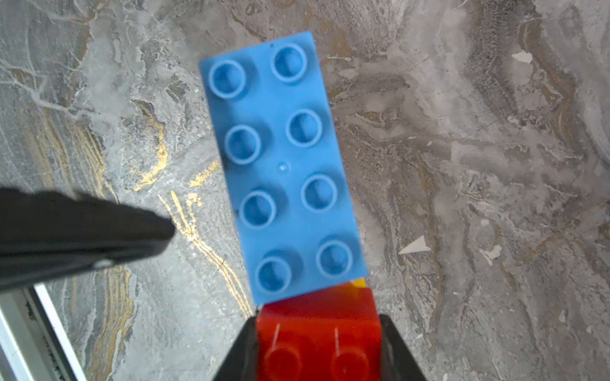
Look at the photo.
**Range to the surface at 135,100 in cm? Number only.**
19.9

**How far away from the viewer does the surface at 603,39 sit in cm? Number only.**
18.7

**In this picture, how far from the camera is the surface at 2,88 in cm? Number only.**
20.0

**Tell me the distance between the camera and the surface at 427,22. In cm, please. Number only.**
18.9

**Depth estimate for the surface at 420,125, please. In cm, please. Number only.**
19.6

